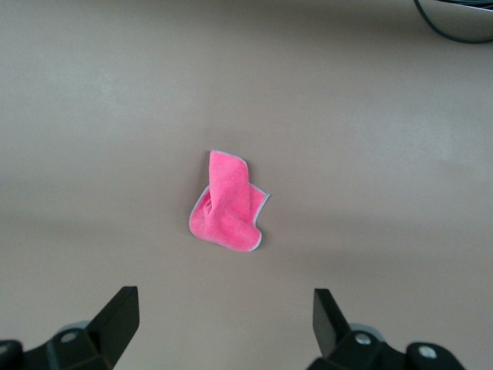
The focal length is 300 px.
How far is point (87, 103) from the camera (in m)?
0.556
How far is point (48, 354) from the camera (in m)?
0.097
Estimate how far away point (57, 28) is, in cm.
53.6
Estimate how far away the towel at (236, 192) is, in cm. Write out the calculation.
Actual size ≈ 16.3 cm
Edges: (220, 244), (246, 164)
Apparent size = √((246 - 220)² + (244 - 164)²) = 84 px
Distance from the camera = focal length · actual size / apparent size = 300 · 16.3 / 84 = 58.2 cm
